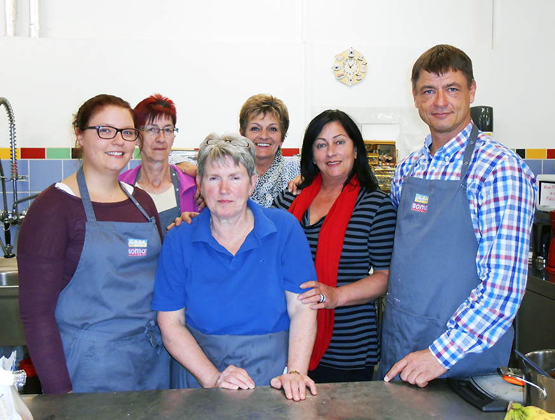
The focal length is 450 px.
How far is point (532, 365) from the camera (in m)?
0.979
